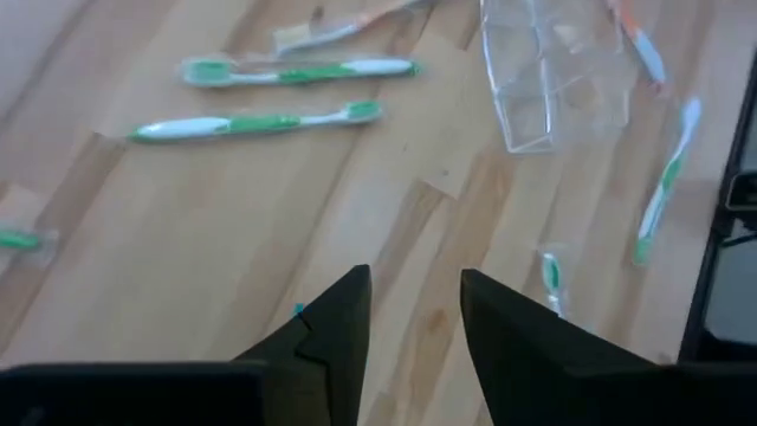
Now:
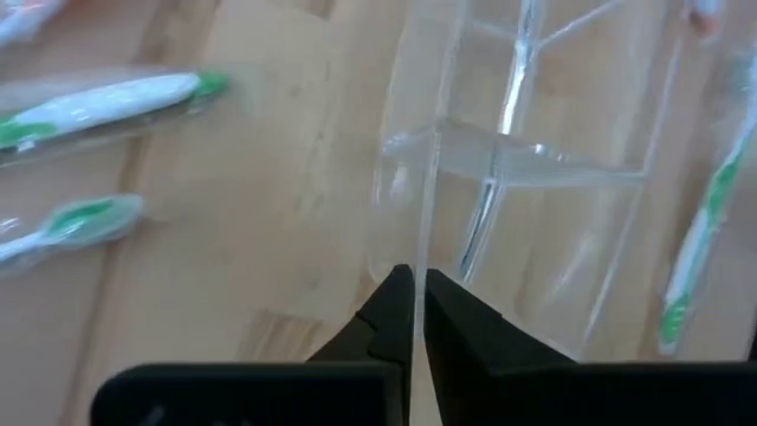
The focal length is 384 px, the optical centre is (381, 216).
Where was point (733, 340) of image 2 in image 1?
[683, 274]
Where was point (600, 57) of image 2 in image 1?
[599, 90]
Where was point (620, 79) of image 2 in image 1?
[611, 104]
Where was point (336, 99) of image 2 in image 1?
[467, 85]
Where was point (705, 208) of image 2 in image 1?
[661, 185]
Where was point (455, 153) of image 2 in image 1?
[521, 122]
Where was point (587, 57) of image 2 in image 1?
[592, 89]
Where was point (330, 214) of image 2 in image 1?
[458, 138]
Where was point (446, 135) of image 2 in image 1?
[517, 113]
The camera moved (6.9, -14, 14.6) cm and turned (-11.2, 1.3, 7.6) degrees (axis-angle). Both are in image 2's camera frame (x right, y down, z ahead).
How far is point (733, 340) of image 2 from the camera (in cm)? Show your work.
Match in image 1: (683, 274)
Lens distortion: small
Corrected for the turn = (683, 274) rotated by (11.2, -1.3, -7.6) degrees = (669, 159)
Disparity in y = 159 − 340 = -181 px
Pixels from centre = 159 − 216 = -57 px
Depth = (focal length × move down − pixels from centre × move ahead) ÷ disparity = (384 × (-14) − (-57) × 14.6) ÷ (-181) = (-5376 − (-832.2)) ÷ (-181) = -4543.8 ÷ (-181) = 25.1 cm
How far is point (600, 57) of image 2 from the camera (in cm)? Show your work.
Match in image 1: (599, 90)
Lens distortion: small
Corrected for the turn = (599, 90) rotated by (11.2, -1.3, -7.6) degrees = (583, -28)
Disparity in y = -28 − 57 = -85 px
Pixels from centre = -28 − 216 = -244 px
Depth = (focal length × move down − pixels from centre × move ahead) ÷ disparity = (384 × (-14) − (-244) × 14.6) ÷ (-85) = (-5376 − (-3562.4)) ÷ (-85) = -1813.6 ÷ (-85) = 21.3 cm
